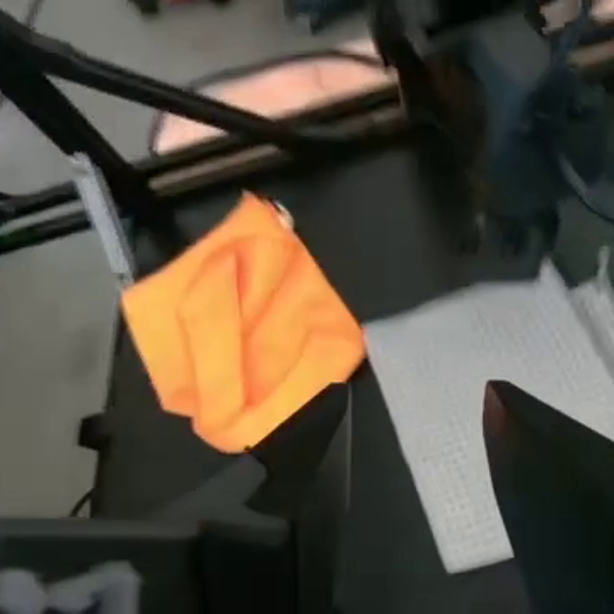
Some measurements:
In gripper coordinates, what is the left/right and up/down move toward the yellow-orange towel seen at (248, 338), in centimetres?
To line the gripper up with the yellow-orange towel seen at (248, 338) in its own frame, it should move 11.6 cm left and 14.9 cm down.
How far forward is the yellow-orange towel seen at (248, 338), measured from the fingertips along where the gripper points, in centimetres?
The fingertips would draw level with the yellow-orange towel after a forward move of 37.6 cm.
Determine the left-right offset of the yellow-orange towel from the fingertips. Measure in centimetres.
The left-right offset of the yellow-orange towel with respect to the end effector is 11.6 cm left.
